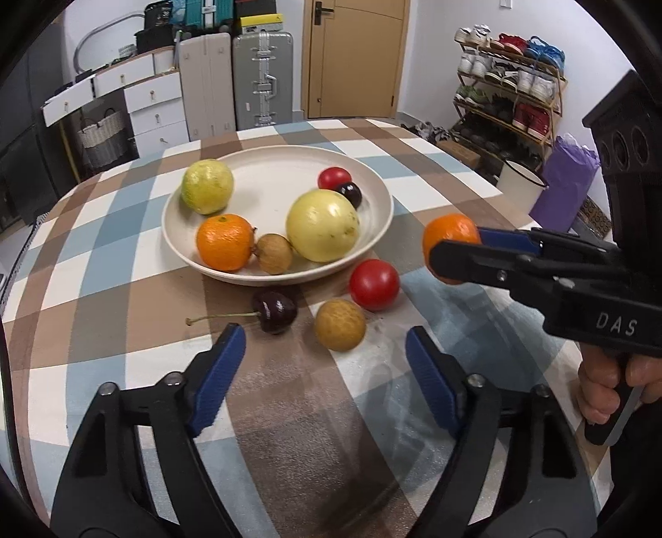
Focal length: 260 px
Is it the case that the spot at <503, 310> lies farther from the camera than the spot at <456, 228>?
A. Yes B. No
A. Yes
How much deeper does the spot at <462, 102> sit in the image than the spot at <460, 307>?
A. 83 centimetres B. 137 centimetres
B. 137 centimetres
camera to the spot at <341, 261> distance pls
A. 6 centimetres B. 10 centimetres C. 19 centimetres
C. 19 centimetres
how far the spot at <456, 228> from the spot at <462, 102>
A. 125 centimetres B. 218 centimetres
B. 218 centimetres
